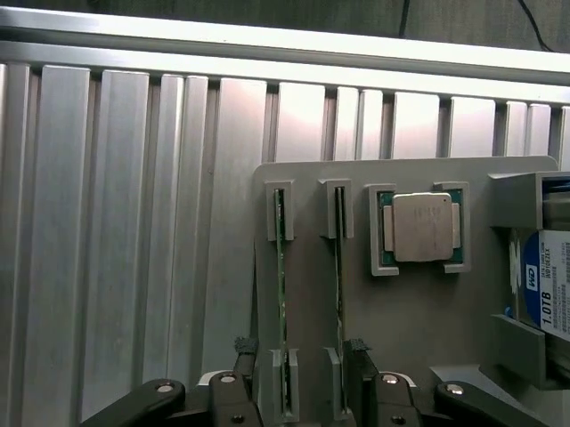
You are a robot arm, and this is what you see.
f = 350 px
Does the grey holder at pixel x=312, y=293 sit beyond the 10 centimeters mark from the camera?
Yes.
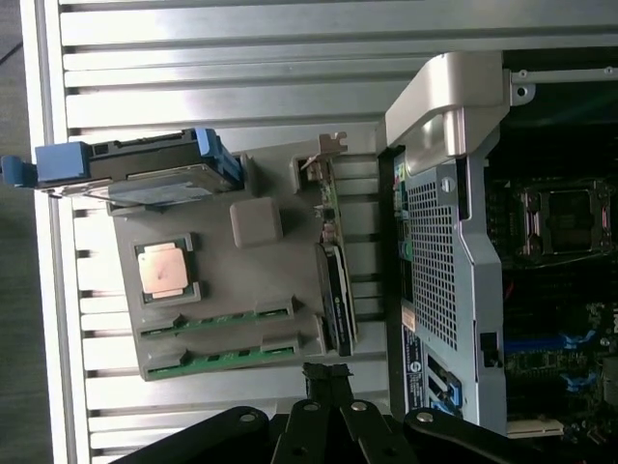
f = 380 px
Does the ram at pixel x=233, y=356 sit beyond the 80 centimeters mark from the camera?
No.
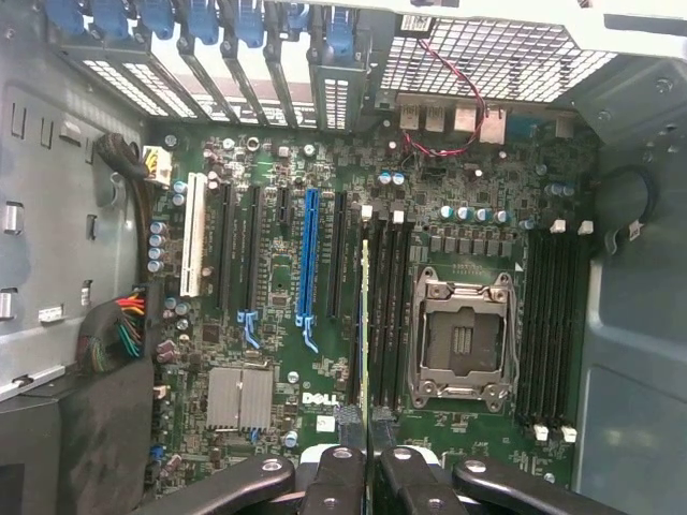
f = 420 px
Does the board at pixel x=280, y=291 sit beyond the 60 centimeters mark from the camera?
No.
